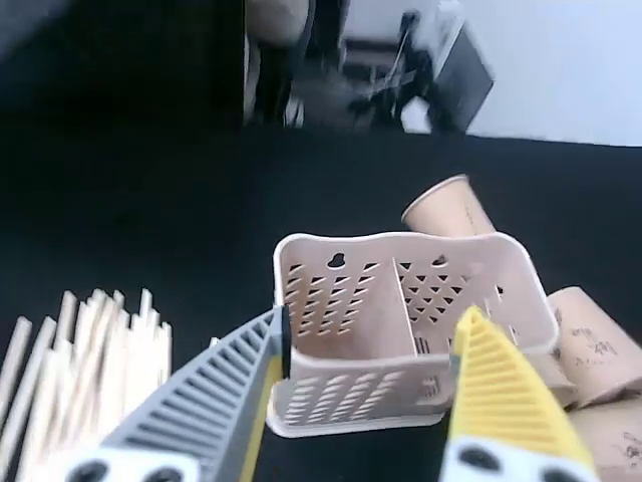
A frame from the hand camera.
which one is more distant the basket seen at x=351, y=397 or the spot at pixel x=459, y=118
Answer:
Looks like the spot at pixel x=459, y=118.
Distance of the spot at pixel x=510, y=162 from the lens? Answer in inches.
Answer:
Its depth is about 21.8 in.
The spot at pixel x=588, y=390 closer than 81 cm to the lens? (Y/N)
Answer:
Y.
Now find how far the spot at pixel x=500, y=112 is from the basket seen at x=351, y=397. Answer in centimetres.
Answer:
103.4 cm
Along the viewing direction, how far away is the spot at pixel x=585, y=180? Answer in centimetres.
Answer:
Its depth is about 55.2 cm.
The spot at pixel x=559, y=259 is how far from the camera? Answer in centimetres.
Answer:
Approximately 47.6 cm.
